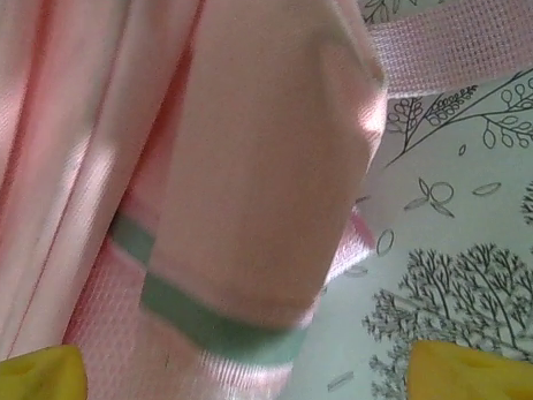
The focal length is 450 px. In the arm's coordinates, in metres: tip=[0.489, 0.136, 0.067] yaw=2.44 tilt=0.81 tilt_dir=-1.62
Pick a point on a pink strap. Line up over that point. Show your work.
Pink strap: pixel (492, 28)
Going straight down, the gripper lands at: (260, 361)
Gap right in the image ≈ 0.052 m
Gap up in the image ≈ 0.082 m
Image right, in the arm's axes = (cos(yaw), sin(yaw)) = (cos(2.44), sin(2.44)) = (-0.764, 0.645)
Image up, in the arm's axes = (-sin(yaw), cos(yaw)) = (-0.645, -0.764)
Move = gap right × image right + gap up × image up = 0.052 × (-0.764, 0.645) + 0.082 × (-0.645, -0.764) = (-0.093, -0.029) m
Target = tip + move = (0.489, 0.136) + (-0.093, -0.029) = (0.396, 0.107) m
Length of the move = √((-0.093)² + (-0.029)²) = 0.097 m
Already lined up (within 0.02 m)? 0.097 ≥ 0.02, so no
